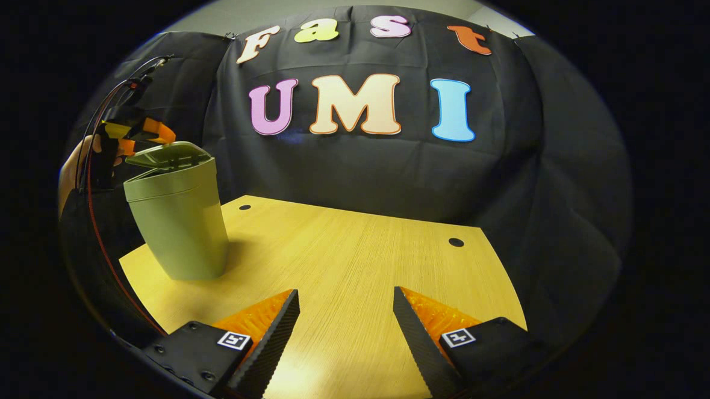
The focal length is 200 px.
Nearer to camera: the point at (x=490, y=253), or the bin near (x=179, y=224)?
The bin near (x=179, y=224)
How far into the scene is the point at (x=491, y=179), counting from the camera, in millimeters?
Around 638 millimeters
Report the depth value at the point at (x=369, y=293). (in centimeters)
Around 36.8 centimeters
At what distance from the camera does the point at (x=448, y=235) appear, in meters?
Around 0.635 meters
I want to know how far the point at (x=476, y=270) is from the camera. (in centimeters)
Around 43.7 centimeters
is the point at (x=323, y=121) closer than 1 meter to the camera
Yes
